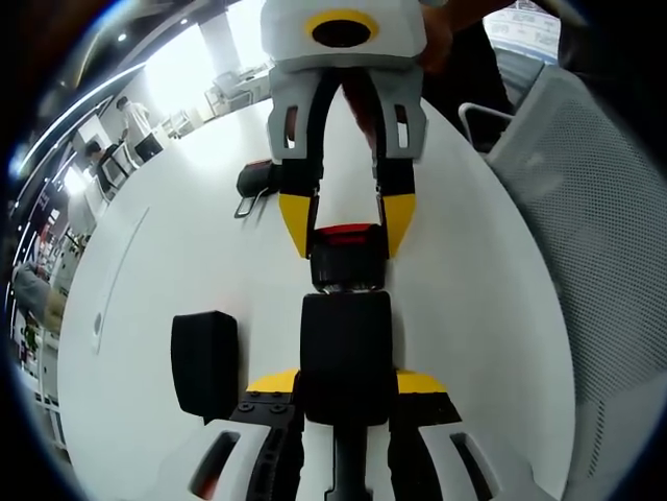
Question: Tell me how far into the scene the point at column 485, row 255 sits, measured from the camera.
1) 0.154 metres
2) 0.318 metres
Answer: 1) 0.154 metres

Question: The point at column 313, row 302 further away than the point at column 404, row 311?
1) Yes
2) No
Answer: 2) No

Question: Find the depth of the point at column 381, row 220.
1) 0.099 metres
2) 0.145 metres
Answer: 2) 0.145 metres

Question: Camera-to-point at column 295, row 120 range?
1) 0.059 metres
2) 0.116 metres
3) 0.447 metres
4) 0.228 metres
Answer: 2) 0.116 metres

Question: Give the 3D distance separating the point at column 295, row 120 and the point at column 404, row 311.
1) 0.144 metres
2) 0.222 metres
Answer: 1) 0.144 metres

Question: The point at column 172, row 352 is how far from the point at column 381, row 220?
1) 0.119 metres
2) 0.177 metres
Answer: 2) 0.177 metres

